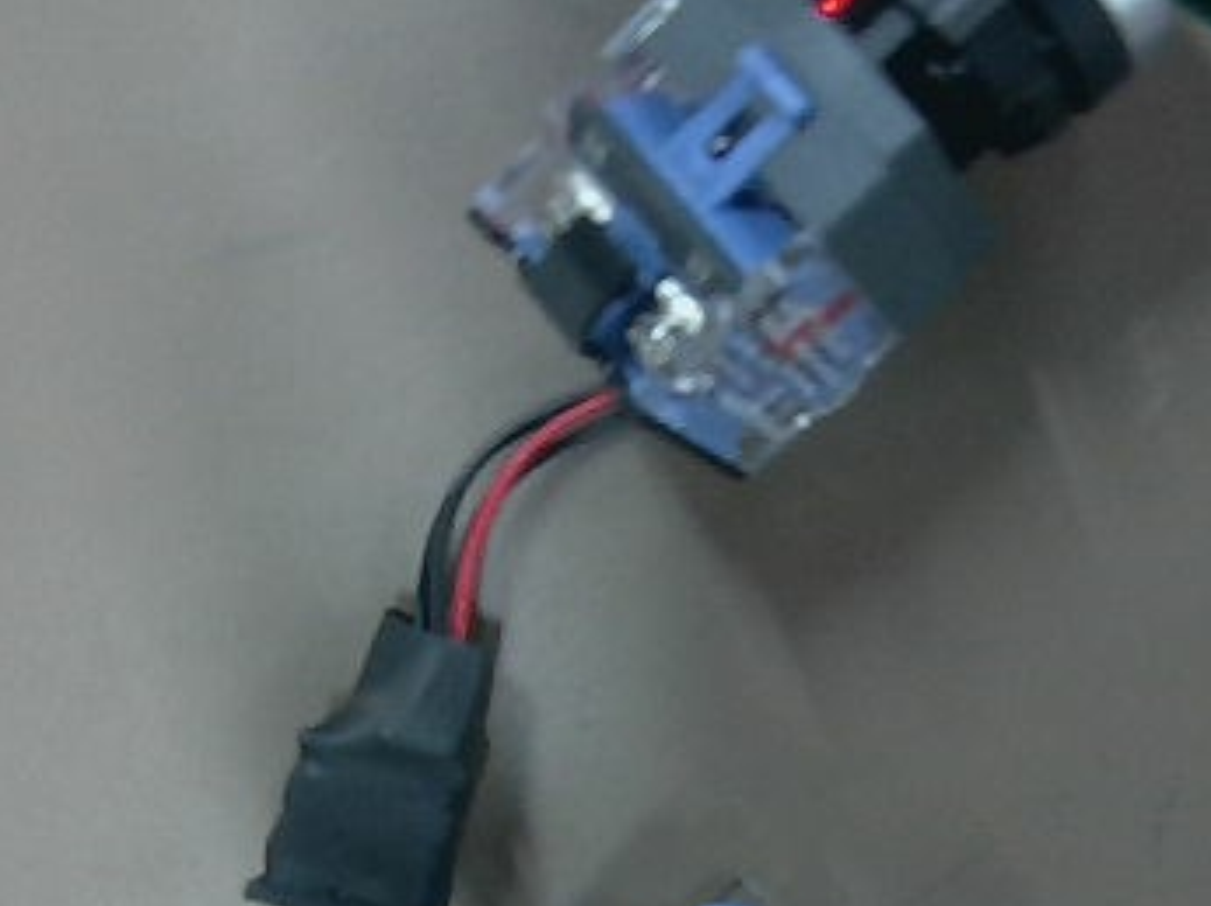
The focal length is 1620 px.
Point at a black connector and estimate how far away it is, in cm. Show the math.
Location: (365, 841)
Endpoints: (298, 760), (463, 817)
Span in pixels = √((463 − 298)² + (817 − 760)²) = 175 px
Actual span ≈ 1.9 cm
Distance = focal length × actual span / span in pixels = 1620 × 1.9 / 175 = 17.6 cm
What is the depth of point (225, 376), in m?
0.193
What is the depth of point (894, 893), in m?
0.199
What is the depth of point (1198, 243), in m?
0.192
